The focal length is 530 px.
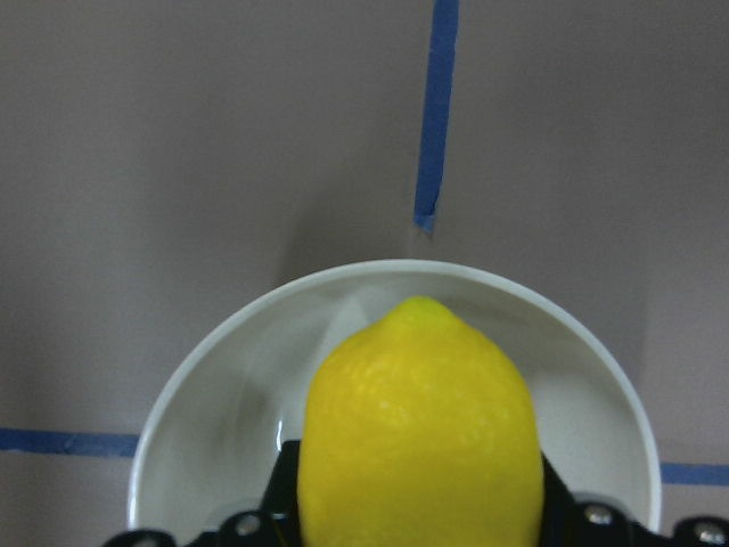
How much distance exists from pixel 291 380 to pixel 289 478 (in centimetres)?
7.5

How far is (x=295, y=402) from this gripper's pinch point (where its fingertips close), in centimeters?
6.3

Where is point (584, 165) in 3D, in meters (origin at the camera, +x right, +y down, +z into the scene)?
(0.086, -0.043, 0.207)

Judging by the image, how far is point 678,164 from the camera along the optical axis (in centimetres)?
20.8

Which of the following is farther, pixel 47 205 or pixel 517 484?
pixel 47 205

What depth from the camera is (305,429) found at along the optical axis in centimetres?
13.5

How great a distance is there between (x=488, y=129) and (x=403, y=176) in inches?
1.45

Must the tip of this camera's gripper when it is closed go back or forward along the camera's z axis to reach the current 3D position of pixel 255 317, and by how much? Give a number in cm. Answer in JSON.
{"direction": "forward", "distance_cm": 2.4}

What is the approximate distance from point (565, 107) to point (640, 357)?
0.351 feet

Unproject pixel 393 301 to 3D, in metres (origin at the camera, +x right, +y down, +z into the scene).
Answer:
(0.010, 0.010, 0.196)

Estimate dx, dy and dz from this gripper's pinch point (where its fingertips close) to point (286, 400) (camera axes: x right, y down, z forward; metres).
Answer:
(-0.043, -0.009, 0.047)

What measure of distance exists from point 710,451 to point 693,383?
0.033 m

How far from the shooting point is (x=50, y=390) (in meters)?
0.218

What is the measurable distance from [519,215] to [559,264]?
0.086 feet

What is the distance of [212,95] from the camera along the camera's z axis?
0.199 metres

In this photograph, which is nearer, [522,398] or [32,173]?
[522,398]

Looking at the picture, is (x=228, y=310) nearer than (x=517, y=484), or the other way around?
(x=517, y=484)

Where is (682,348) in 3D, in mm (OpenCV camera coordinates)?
(132, 30, 220)

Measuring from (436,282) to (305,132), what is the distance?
0.076 metres

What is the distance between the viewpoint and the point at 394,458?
113 millimetres

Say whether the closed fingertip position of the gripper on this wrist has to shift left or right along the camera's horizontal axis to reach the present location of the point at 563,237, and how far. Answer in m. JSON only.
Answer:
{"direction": "right", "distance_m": 0.067}

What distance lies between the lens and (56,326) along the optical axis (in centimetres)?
21.4

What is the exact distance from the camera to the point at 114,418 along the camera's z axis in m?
0.220

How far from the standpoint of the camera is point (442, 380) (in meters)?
0.120

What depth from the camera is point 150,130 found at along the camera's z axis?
0.201 metres
